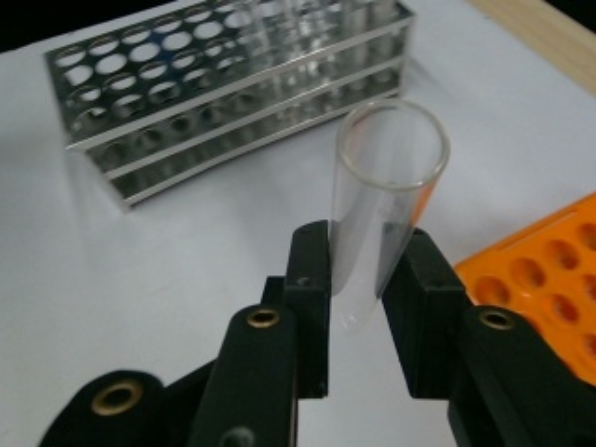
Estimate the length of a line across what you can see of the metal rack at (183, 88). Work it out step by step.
Real size ≈ 23.9 cm
Edge pixels: (65, 136), (411, 21)
Size in pixels = √((411 − 65)² + (136 − 21)²) = 365 px
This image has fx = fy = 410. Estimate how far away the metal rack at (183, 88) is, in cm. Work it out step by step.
Distance from the camera = focal length × real size / size in pixels = 410 × 23.9 / 365 = 26.8 cm
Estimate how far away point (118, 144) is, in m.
0.273
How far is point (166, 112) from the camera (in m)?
0.249
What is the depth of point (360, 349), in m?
0.236
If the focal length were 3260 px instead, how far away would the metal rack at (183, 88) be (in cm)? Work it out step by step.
Distance from the camera = focal length × real size / size in pixels = 3260 × 23.9 / 365 = 213.5 cm
